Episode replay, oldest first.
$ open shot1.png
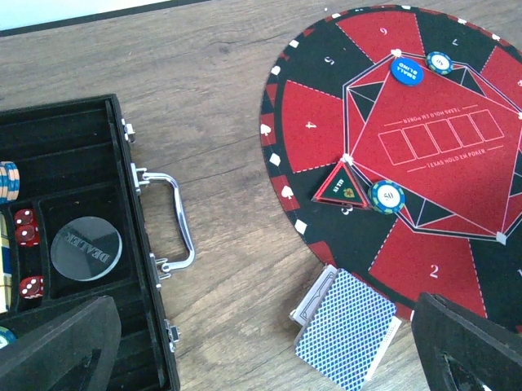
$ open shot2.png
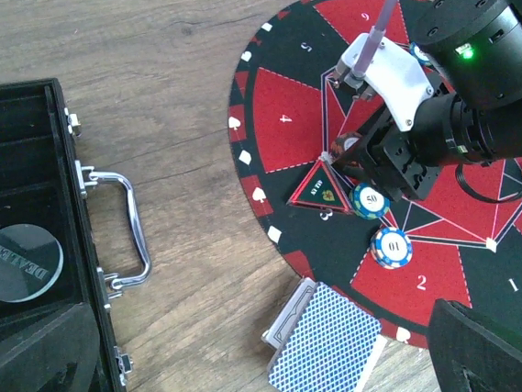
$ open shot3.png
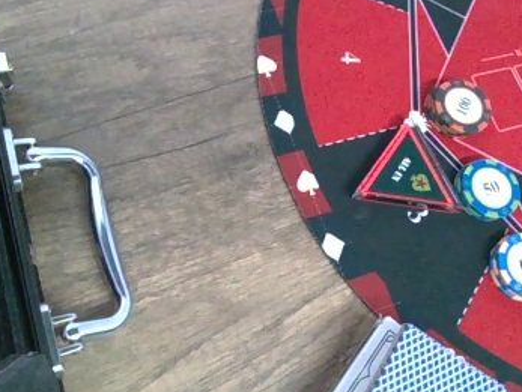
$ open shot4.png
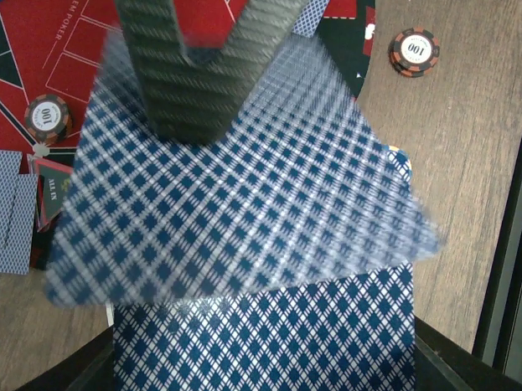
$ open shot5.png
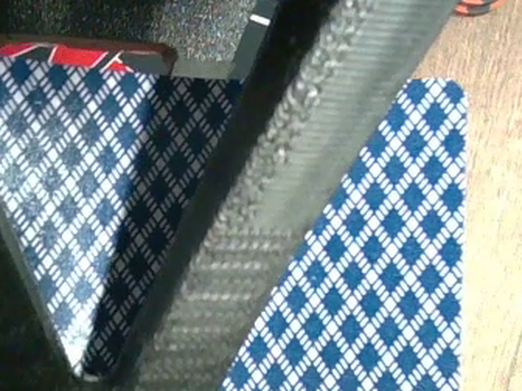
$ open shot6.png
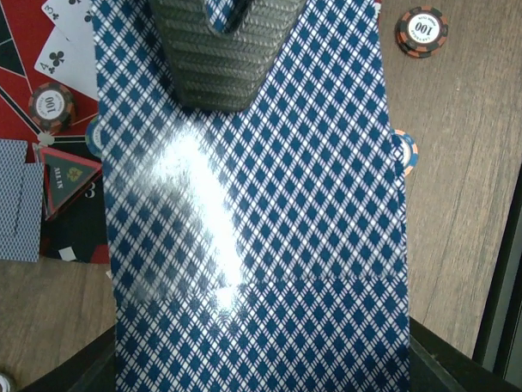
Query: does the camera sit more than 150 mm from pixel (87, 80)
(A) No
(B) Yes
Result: (B)
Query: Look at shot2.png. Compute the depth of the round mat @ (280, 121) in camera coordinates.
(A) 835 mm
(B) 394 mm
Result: (B)
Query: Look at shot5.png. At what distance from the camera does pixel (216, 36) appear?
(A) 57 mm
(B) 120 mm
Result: (B)
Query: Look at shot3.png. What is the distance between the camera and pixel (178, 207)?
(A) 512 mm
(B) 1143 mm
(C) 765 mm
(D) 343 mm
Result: (D)
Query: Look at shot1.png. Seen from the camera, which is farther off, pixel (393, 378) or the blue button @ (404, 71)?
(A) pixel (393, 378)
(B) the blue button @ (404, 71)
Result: (B)
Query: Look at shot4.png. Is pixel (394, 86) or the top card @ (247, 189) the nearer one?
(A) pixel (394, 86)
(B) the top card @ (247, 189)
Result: (B)
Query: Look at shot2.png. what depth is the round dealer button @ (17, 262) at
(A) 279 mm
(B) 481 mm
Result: (A)
